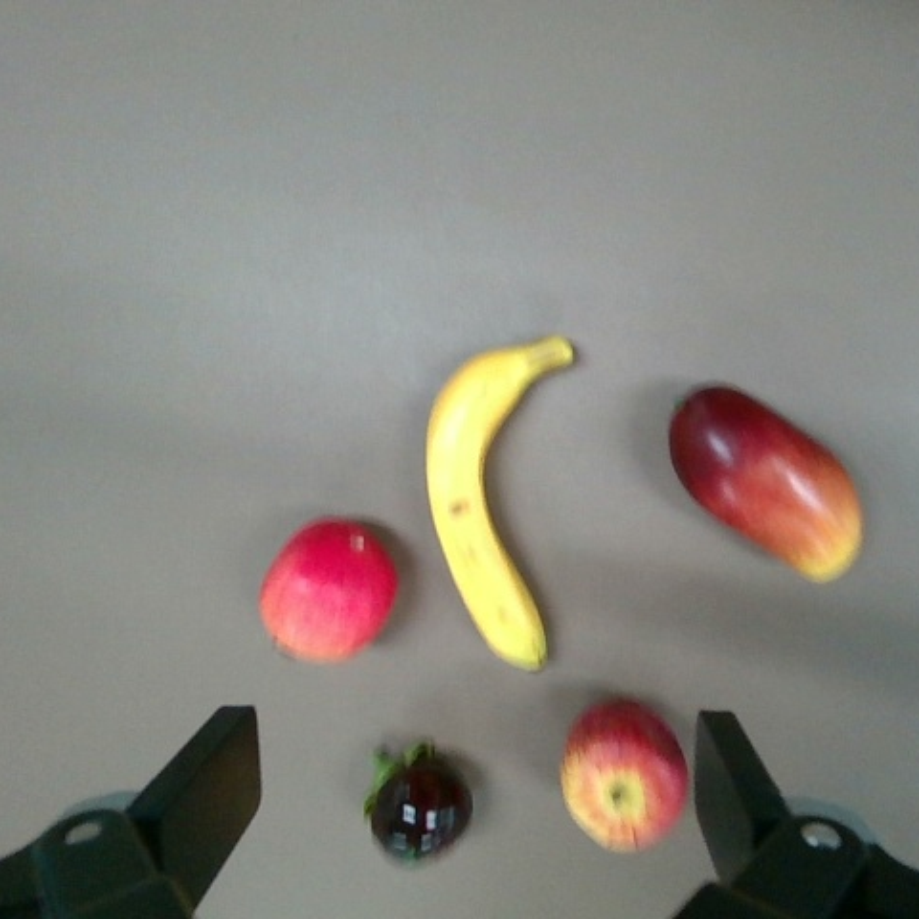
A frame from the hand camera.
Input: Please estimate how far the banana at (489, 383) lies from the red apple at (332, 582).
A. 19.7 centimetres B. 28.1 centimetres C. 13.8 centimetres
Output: C. 13.8 centimetres
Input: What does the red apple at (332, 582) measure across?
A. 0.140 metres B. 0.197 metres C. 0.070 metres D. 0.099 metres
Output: C. 0.070 metres
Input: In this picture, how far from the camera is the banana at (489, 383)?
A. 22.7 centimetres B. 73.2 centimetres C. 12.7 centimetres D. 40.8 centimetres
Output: D. 40.8 centimetres
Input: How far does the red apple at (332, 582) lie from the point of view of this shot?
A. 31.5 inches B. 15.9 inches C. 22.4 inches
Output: B. 15.9 inches
